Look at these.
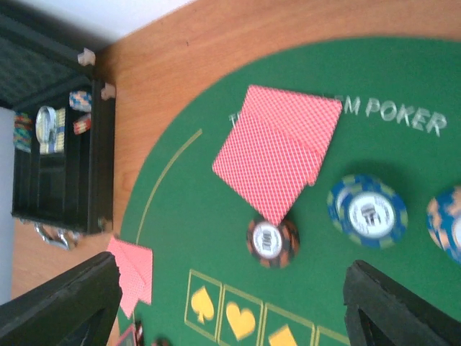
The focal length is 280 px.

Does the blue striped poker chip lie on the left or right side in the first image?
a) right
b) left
a

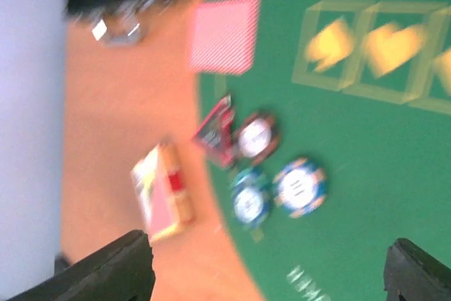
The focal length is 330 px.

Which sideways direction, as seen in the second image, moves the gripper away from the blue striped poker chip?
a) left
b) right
a

